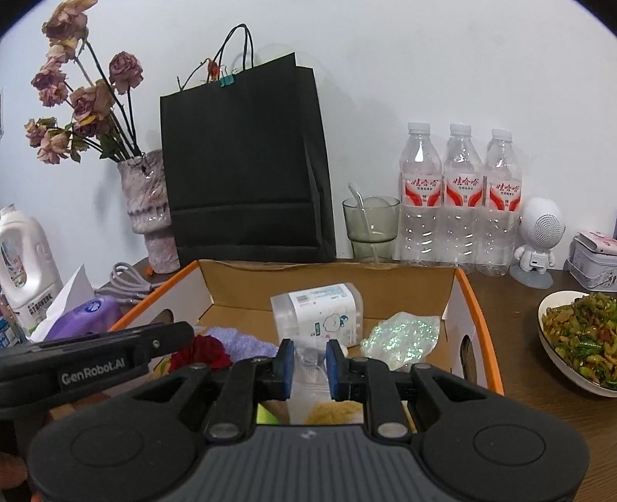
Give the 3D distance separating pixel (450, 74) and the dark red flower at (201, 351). 48.5 cm.
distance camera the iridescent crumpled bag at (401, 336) 22.6 cm.
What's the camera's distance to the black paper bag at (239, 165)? 37.5 cm.
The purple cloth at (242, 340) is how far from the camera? 28.6 cm.
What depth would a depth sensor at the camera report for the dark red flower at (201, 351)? 22.0 cm.
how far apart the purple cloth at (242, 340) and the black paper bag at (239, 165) 24.1 cm.
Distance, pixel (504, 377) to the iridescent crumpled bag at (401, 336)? 12.5 cm.
